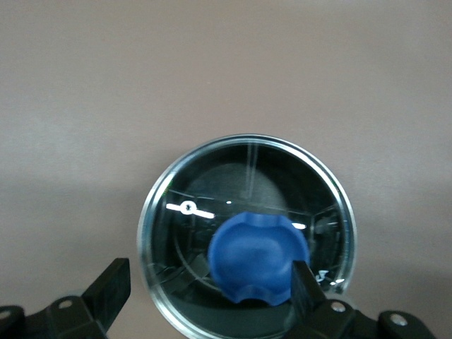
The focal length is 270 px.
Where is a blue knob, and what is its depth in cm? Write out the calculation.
Position in the image: (258, 255)
Opposite edges: (254, 298), (262, 214)
Size in the image = sqrt((262 - 254)^2 + (298 - 214)^2) = 84 px
Real size ≈ 4.9 cm
Distance = focal length * real size / size in the image = 270 * 4.9 / 84 = 15.8 cm
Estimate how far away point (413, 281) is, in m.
0.30
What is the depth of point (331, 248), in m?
0.23
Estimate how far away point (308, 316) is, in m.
0.11
